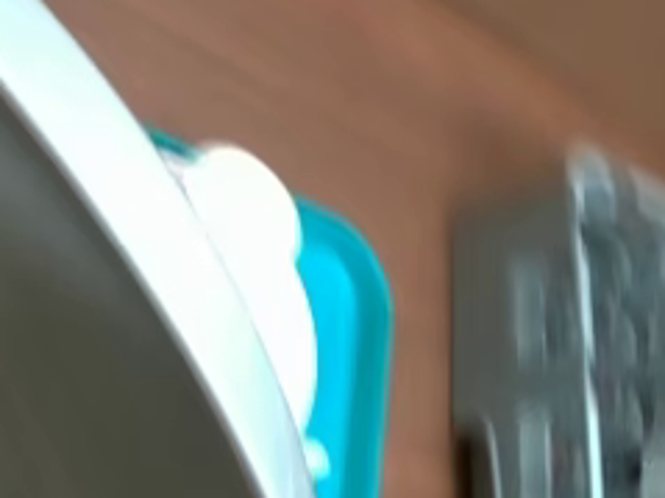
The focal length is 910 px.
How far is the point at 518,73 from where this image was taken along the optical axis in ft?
2.514

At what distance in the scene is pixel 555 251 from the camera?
1.885 ft

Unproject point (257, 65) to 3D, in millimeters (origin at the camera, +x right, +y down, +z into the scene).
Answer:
(-48, -114, 574)

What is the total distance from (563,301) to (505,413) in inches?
3.08

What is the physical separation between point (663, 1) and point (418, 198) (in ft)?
0.831

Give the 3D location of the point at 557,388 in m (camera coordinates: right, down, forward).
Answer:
(0.135, 0.084, 0.540)

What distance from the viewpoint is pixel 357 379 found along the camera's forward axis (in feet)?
1.775

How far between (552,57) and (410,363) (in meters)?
0.327

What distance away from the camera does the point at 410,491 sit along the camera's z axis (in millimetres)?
549

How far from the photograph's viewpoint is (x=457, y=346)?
60.7 centimetres

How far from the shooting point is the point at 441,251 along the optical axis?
0.635 m

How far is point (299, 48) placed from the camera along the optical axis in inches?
23.74

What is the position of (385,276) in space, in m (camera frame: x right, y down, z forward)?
(0.033, 0.018, 0.568)

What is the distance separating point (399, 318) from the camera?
589mm

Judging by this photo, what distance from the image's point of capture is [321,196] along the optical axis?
576 millimetres
